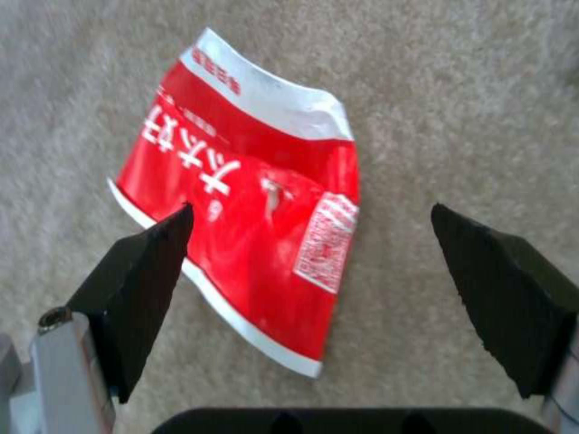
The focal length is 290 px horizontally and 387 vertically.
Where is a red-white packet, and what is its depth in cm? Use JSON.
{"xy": [250, 145], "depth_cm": 16.6}
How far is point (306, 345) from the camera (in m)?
0.15
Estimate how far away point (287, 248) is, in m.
0.15
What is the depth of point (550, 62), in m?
0.19
